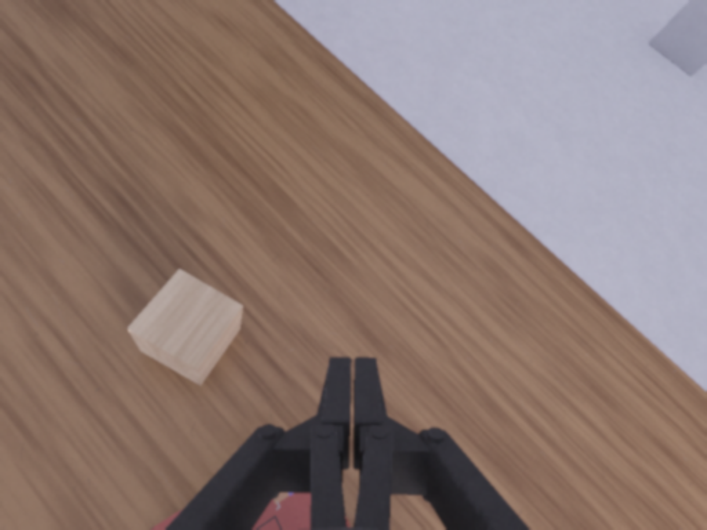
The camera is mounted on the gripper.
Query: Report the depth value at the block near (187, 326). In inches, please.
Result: Somewhere near 8.0 inches.
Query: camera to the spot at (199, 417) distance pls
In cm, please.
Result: Approximately 22.1 centimeters.
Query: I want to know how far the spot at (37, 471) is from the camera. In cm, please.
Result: About 19.3 centimeters.
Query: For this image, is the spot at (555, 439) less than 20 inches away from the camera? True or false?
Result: true
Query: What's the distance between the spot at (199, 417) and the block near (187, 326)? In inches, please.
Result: My estimate is 2.2 inches.
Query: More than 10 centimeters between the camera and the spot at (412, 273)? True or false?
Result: true
